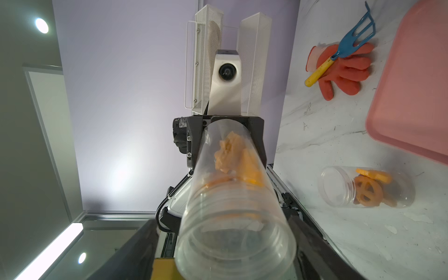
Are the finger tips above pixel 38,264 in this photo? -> Yes.
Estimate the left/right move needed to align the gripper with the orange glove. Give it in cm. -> Right 29.1 cm.
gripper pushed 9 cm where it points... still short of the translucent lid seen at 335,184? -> Yes.
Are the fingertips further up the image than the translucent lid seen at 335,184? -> No.
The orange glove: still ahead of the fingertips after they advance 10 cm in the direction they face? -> Yes.
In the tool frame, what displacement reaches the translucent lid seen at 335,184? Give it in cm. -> Right 19.0 cm, then down 9.7 cm, then forward 14.2 cm.
